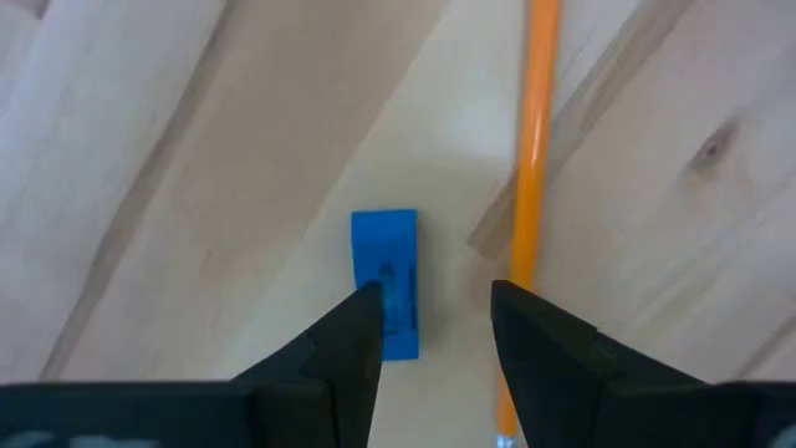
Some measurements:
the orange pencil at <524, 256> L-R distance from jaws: right 2.9 centimeters
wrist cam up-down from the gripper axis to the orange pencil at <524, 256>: up 0.3 centimeters
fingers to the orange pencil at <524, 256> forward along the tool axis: 2.1 centimeters
